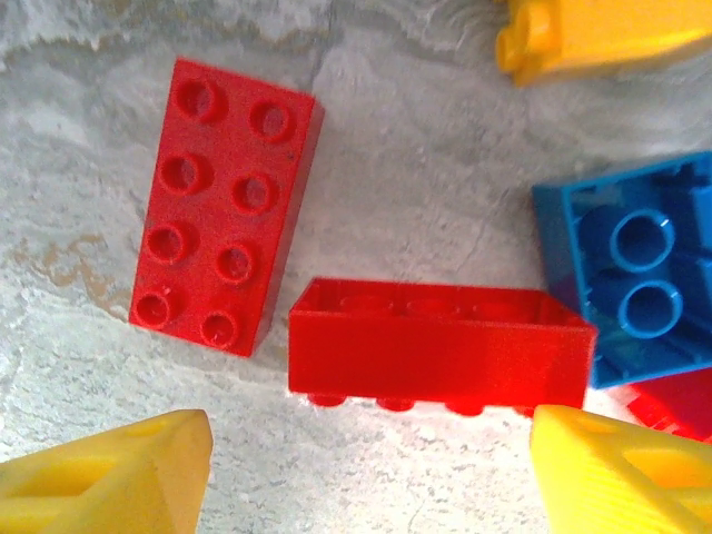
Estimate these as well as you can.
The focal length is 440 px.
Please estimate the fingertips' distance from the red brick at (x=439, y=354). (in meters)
Approximately 0.023 metres
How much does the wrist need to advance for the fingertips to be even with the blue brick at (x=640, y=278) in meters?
Approximately 0.021 metres
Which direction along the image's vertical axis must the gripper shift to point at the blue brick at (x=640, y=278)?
Up
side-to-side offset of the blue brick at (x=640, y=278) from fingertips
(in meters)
0.063 metres to the right
